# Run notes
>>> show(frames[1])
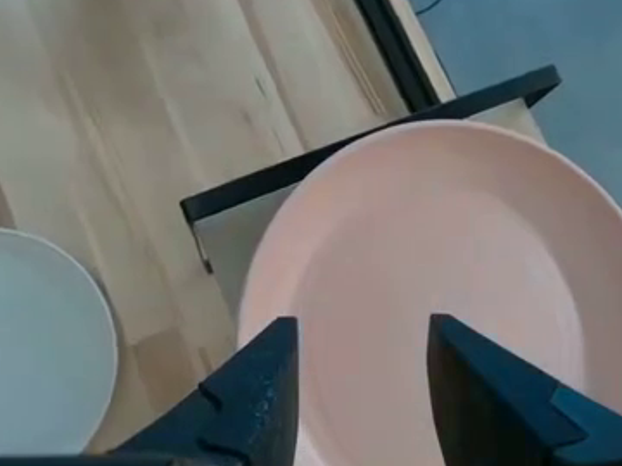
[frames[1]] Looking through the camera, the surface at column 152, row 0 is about 465 millimeters away.
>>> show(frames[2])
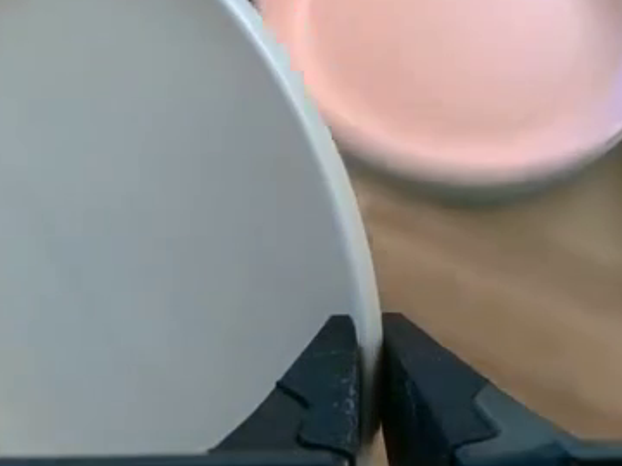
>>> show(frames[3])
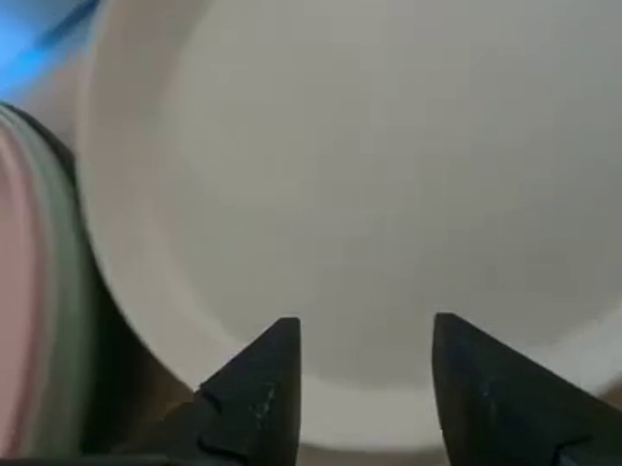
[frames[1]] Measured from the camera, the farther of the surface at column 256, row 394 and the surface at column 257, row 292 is the surface at column 257, row 292.
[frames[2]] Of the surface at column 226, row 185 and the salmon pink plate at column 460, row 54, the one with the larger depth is the salmon pink plate at column 460, row 54.
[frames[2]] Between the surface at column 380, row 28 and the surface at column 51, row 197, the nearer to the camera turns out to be the surface at column 51, row 197.
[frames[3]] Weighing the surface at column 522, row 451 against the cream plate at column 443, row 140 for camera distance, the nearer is the surface at column 522, row 451.
